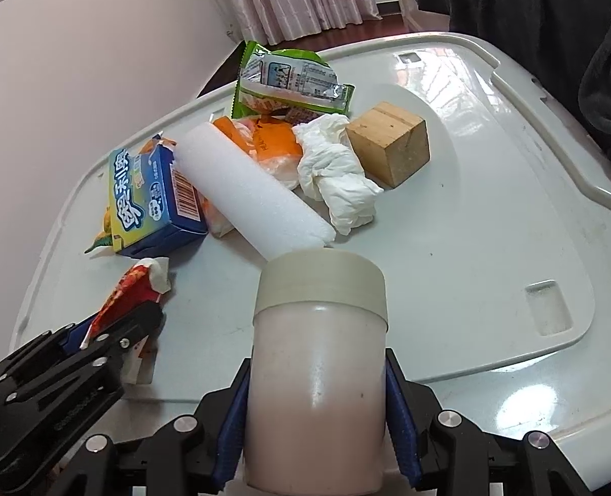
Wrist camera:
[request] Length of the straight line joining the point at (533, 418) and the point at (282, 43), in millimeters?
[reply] That's roughly 2094 millimeters.
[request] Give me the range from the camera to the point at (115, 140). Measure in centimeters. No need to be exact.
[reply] The depth is 82 centimeters.
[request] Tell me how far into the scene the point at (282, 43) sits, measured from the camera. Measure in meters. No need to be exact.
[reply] The camera is 1.66 meters from the point at (282, 43).
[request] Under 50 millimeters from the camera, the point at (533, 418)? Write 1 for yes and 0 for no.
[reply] 0
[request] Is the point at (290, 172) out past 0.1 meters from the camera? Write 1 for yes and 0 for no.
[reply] 1
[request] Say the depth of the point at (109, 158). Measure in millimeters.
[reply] The depth is 201 millimeters.
